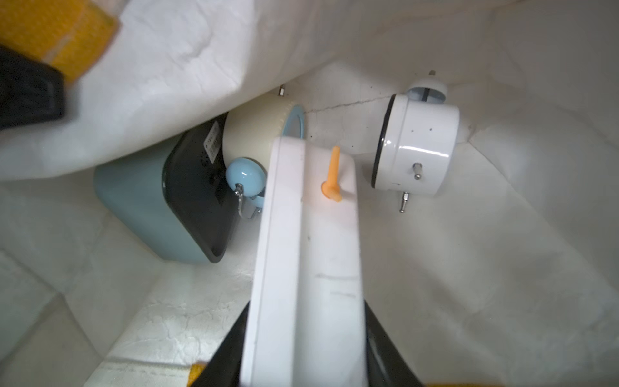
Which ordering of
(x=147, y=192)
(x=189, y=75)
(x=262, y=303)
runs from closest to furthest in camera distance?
(x=262, y=303) → (x=189, y=75) → (x=147, y=192)

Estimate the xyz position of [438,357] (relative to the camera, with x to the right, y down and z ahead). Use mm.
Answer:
(97, 114, 159)

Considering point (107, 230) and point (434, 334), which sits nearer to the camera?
point (107, 230)

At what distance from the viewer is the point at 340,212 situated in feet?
0.292

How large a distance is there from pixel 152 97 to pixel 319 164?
0.078 m

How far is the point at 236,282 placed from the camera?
0.179 metres

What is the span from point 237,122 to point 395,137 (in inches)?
4.94

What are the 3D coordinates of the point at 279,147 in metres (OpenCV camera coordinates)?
(-0.011, -0.018, 0.095)

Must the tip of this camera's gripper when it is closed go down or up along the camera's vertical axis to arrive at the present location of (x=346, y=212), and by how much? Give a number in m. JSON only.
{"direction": "up", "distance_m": 0.043}

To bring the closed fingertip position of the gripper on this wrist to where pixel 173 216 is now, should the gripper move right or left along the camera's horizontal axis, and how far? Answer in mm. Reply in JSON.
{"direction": "left", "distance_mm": 80}

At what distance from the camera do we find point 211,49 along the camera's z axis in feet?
0.297

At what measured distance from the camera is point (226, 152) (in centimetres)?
18.1

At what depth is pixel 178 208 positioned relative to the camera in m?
0.130

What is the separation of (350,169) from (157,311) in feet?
0.539

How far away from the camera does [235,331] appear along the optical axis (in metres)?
0.075

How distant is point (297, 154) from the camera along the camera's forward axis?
0.311ft

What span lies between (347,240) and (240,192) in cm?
11.7

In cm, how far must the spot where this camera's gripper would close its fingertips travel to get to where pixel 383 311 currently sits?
10.3

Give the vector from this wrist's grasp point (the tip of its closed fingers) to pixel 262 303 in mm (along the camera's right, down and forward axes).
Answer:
(-14, -18, -28)

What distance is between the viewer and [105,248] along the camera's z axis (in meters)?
0.130

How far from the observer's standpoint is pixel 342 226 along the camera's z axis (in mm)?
87

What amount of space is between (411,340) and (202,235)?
17.2cm

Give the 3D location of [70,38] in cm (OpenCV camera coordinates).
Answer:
(-8.6, -5.2, 7.9)

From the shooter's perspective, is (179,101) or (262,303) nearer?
(262,303)

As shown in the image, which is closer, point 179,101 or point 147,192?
point 179,101

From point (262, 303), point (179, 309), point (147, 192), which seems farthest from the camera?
point (179, 309)

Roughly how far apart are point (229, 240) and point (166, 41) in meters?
0.149
